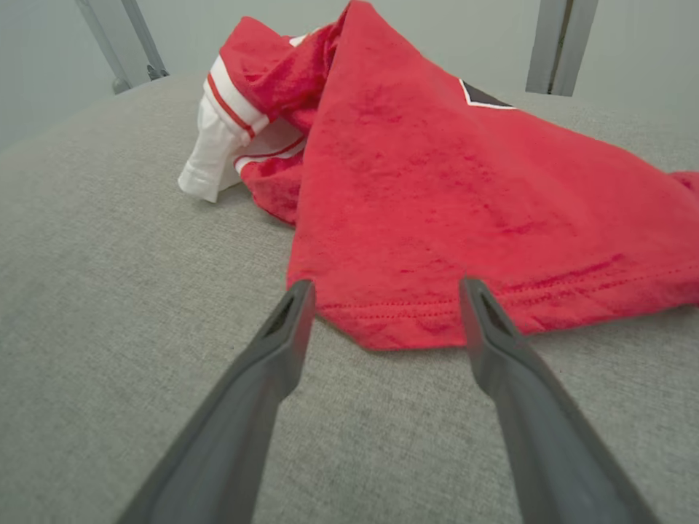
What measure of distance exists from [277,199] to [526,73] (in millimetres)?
566

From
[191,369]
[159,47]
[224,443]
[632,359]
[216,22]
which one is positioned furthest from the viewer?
[159,47]

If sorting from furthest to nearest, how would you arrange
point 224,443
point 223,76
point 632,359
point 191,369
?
point 223,76, point 191,369, point 632,359, point 224,443

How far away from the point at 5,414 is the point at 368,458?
172 mm

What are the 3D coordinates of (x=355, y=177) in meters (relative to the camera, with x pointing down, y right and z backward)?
(-0.039, 0.003, -0.168)

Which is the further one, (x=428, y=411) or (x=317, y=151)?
(x=317, y=151)

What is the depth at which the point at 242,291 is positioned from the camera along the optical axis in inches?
7.17

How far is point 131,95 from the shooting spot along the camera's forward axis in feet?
1.473

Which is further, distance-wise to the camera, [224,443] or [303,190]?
[303,190]

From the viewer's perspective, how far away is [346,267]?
154 mm

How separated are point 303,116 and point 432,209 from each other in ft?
0.331

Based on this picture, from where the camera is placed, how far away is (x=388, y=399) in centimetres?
13.5

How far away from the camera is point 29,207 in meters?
0.278

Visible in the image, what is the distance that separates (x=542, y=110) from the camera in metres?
0.289

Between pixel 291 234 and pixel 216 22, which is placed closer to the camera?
pixel 291 234

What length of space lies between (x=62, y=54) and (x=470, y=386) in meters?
1.137

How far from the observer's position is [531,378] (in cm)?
7.3

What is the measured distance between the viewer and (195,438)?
6.2 cm

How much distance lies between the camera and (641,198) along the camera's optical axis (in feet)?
0.454

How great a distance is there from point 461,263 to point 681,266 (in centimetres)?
7.6

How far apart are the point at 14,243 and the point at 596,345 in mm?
347

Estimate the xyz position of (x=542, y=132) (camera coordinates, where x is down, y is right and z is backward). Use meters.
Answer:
(-0.065, 0.097, -0.173)

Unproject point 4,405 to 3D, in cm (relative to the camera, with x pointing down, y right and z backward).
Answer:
(6.7, -16.2, -17.0)
